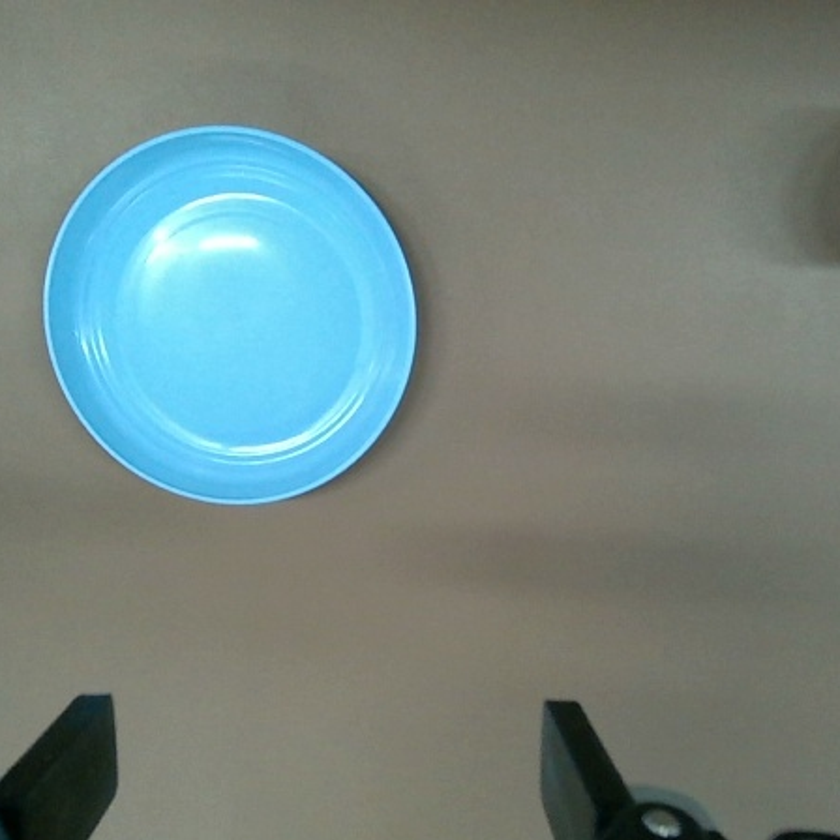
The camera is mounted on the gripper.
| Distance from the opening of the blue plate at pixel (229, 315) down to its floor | 1.7cm |
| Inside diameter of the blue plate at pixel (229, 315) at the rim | 18.9cm |
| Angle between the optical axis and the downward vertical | 12° |
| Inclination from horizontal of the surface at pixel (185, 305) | 2° |
